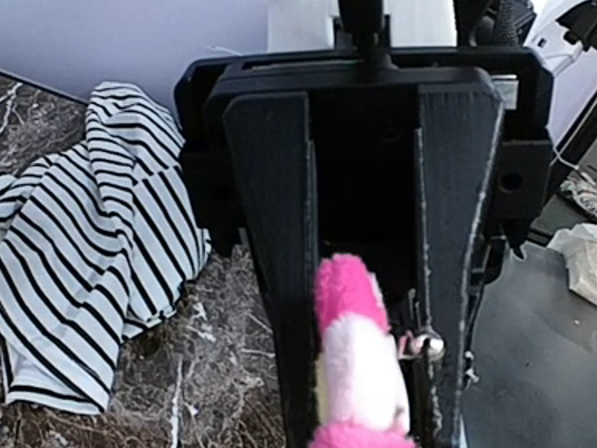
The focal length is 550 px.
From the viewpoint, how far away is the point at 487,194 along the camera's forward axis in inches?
4.14

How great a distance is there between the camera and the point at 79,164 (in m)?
0.505

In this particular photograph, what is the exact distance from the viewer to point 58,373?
0.369 m

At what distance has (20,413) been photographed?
13.84 inches

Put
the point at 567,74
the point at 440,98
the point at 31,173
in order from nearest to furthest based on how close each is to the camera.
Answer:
the point at 440,98 < the point at 31,173 < the point at 567,74

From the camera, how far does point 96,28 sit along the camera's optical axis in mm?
642

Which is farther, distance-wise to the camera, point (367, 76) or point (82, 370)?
point (82, 370)

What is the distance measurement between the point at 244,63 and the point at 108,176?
1.258 ft

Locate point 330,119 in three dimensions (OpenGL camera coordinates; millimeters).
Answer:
(8, 25, -132)

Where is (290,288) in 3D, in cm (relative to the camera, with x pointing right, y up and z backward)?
(-0.2, -1.2, -10.3)

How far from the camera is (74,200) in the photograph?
0.471 m

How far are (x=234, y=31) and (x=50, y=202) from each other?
1.044 feet

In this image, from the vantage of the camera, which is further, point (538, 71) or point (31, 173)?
point (31, 173)

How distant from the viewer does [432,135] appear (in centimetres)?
11.1

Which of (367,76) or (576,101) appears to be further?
(576,101)

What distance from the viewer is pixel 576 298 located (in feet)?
2.498

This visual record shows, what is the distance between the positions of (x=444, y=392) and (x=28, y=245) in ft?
1.417

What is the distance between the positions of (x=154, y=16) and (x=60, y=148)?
20.0cm

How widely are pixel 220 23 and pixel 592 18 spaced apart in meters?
0.427

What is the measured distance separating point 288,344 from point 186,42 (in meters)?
0.620

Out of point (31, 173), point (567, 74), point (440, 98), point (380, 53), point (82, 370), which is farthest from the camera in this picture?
point (567, 74)

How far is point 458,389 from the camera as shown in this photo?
8.9cm

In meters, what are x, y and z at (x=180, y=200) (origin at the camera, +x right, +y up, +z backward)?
(-0.110, 0.021, -0.502)
